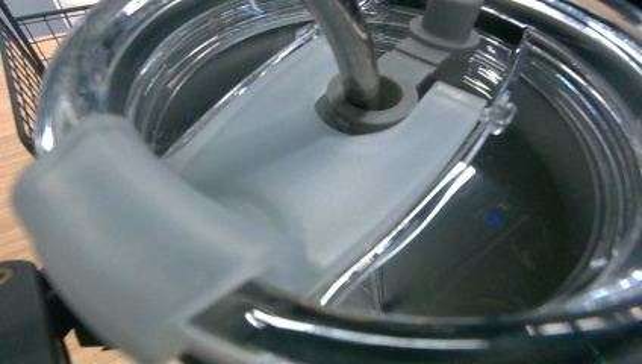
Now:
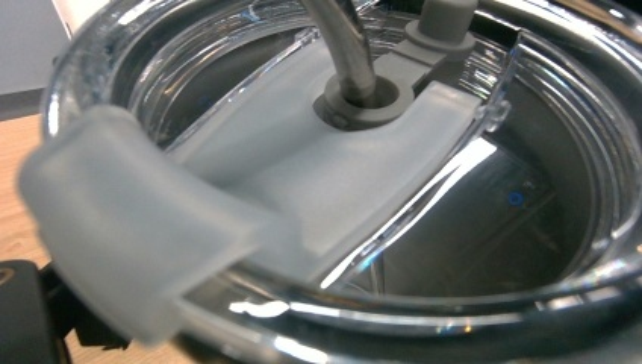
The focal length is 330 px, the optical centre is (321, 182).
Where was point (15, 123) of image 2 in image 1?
out of view
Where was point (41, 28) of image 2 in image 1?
out of view
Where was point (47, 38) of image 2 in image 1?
out of view
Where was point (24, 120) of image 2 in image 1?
out of view
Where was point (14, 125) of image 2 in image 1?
out of view
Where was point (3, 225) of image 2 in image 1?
out of view
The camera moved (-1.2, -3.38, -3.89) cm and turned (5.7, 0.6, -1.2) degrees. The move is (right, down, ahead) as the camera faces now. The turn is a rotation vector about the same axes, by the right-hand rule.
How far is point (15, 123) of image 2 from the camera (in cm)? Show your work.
In image 1: out of view, so can't triangulate
Depth ≈ 37.2 cm
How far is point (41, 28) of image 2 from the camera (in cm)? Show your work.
In image 1: out of view, so can't triangulate
Depth ≈ 132.1 cm
